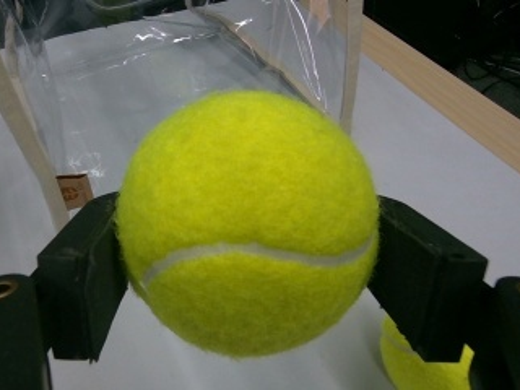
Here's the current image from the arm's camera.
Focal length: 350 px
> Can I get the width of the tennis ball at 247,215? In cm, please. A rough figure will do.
The estimated width of the tennis ball at 247,215 is 5 cm.
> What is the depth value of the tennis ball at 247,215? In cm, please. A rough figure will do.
The camera sees the tennis ball at 247,215 at a depth of 6 cm.
